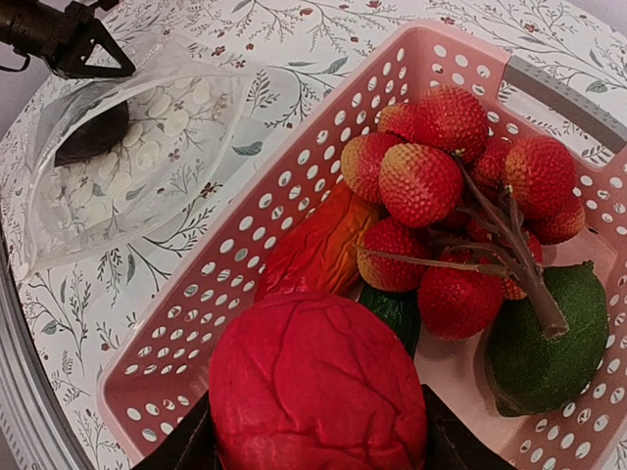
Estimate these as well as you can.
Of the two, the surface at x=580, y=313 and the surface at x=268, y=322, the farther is the surface at x=580, y=313.
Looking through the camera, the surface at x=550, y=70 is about 0.226m away.
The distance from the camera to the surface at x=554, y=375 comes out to 0.117m.
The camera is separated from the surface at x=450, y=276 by 0.129m.
